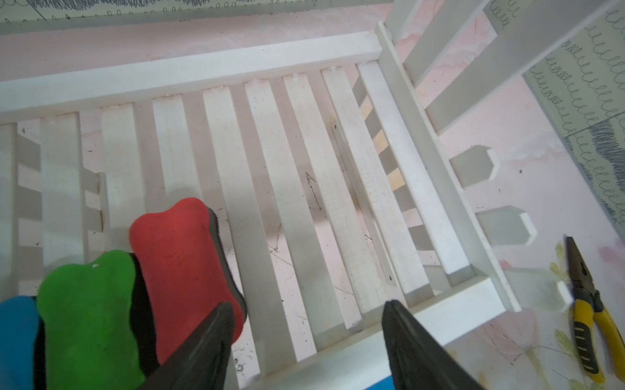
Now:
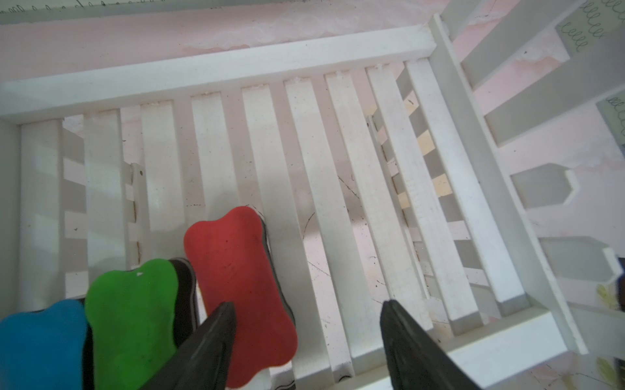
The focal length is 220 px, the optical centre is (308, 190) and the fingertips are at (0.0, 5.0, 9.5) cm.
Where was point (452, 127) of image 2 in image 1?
[400, 120]
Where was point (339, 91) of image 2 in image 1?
[296, 91]
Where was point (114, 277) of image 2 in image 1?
[69, 270]
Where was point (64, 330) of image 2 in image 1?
[15, 325]
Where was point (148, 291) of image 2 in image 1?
[105, 282]
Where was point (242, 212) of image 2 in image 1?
[190, 203]
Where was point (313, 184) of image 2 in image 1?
[273, 176]
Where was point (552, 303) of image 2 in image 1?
[490, 270]
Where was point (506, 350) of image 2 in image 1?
[453, 314]
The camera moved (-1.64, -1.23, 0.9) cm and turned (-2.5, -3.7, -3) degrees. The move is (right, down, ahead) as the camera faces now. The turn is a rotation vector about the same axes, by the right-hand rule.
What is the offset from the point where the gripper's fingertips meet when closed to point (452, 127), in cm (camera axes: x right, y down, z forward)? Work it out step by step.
In image 1: (400, 120)
Lens distortion: small
With the camera's turn undone = (400, 120) rotated by (2.5, 3.7, 3) degrees = (423, 112)
Shift in x = 423 − 452 = -29 px
Pixels from centre = 423 − 308 = 115 px
Depth = (focal length × move right − pixels from centre × move ahead) / shift = (220 × (-1.64) − 115 × 0.9) / (-29) = (-360.8 − 103.5) / (-29) = -464.3 / (-29) = 16.0 cm
Right of the camera ≈ 10.5 cm
Down from the camera ≈ -4.3 cm
Offset = (right, down, depth) − fingertips = (10.5, -4.3, 16.0) − (0.0, 5.0, 9.5) = (10.5, -9.3, 6.5) cm
Between the fingers? no
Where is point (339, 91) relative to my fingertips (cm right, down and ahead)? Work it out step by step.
In image 1: (296, 91)
Lens distortion: small
With the camera's turn undone = (296, 91) rotated by (2.5, 3.7, 3) degrees = (316, 79)
Shift in x = 316 − 339 = -23 px
Pixels from centre = 316 − 308 = 8 px
Depth = (focal length × move right − pixels from centre × move ahead) / shift = (220 × (-1.64) − 8 × 0.9) / (-23) = (-360.8 − 7.2) / (-23) = -368 / (-23) = 16.0 cm
Right of the camera ≈ 2.2 cm
Down from the camera ≈ -6.7 cm
Offset = (right, down, depth) − fingertips = (2.2, -6.7, 16.0) − (0.0, 5.0, 9.5) = (2.2, -11.7, 6.5) cm
Between the fingers? no
